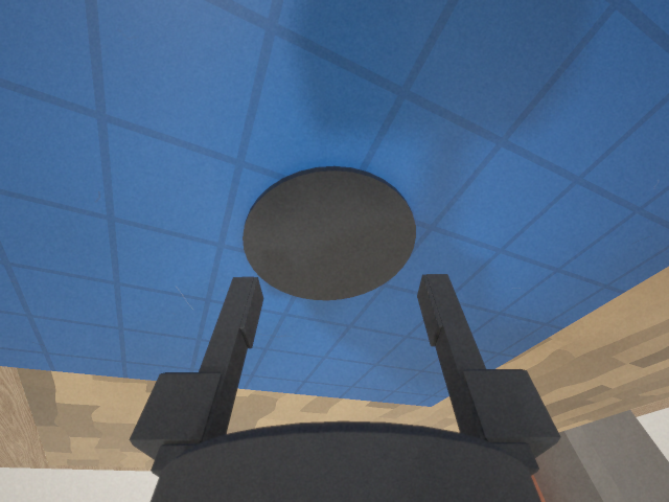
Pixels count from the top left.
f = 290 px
In camera coordinates, the coaster near (328,233) has a depth of 5.6 in.
The camera depth at the surface at (164,322) is 7.5 in.
The camera sees the surface at (529,85) at a depth of 4.2 in.
For the surface at (329,364) versus the surface at (101,298), closer to the camera is the surface at (101,298).
Measured from the camera, the surface at (342,369) is 10.0 in away.
